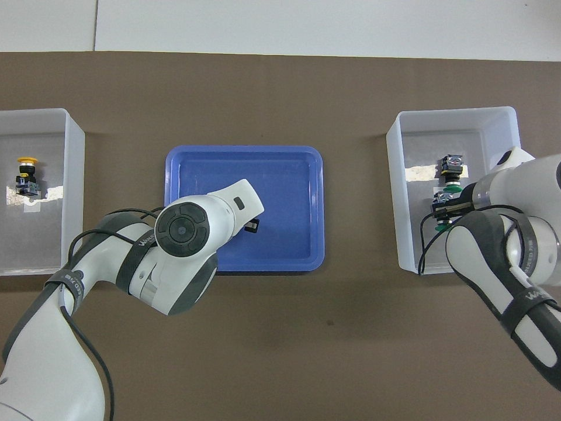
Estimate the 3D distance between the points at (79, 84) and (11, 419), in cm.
76.7
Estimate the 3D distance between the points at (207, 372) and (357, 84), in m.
0.718
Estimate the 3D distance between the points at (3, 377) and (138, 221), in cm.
25.7
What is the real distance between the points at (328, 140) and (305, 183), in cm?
11.4
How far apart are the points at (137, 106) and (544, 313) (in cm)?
83.5
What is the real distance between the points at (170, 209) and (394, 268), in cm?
54.7
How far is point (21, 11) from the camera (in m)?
0.946
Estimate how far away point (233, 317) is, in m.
0.850
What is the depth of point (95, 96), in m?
0.911
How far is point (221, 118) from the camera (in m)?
0.908
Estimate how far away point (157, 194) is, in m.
0.882
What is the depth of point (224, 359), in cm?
83.9
